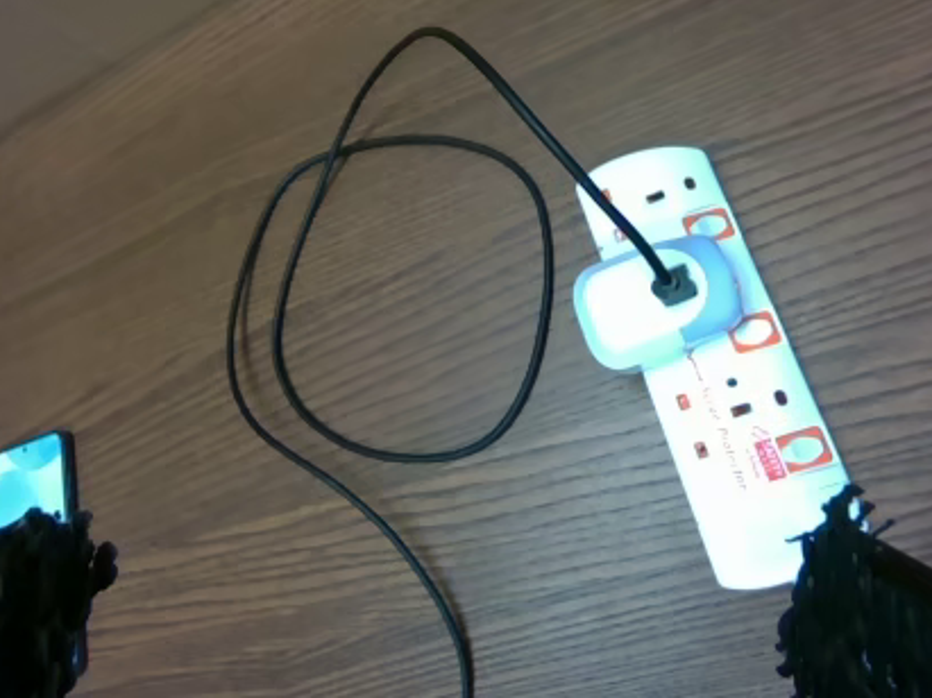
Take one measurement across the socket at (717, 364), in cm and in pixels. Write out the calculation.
Physical size ≈ 6.5 cm
Edge pixels: (648, 390), (787, 340)
Size in pixels = √((787 − 648)² + (390 − 340)²) = 148 px
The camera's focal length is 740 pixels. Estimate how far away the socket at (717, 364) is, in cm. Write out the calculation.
Depth = focal length × physical size ÷ size in pixels = 740 × 6.5 ÷ 148 = 32.5 cm
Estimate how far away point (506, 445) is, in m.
0.387
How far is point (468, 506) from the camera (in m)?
0.389
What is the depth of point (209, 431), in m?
0.466
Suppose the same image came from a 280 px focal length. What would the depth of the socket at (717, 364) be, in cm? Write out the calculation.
Depth = focal length × physical size ÷ size in pixels = 280 × 6.5 ÷ 148 = 12.3 cm
